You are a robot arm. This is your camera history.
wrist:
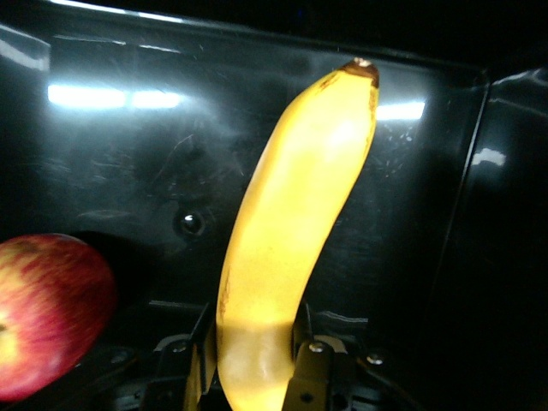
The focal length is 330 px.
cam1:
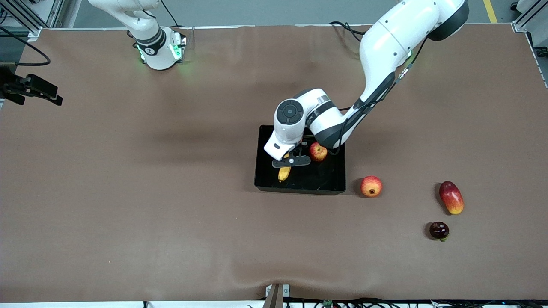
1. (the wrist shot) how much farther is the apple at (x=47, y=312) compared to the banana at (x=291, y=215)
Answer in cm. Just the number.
2.4
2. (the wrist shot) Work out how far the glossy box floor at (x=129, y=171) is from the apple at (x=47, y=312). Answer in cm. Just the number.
8.4
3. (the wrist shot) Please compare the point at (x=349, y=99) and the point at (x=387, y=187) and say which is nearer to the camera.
point at (x=349, y=99)
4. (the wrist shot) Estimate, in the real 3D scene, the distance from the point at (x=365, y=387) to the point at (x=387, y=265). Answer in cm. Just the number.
10.4
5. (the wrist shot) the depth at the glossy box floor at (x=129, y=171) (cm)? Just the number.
19.1
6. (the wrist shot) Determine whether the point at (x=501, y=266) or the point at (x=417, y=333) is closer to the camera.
point at (x=501, y=266)
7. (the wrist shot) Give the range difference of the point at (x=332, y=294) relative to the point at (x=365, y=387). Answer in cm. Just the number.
9.9
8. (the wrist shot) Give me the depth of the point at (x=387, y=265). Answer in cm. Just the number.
19.9
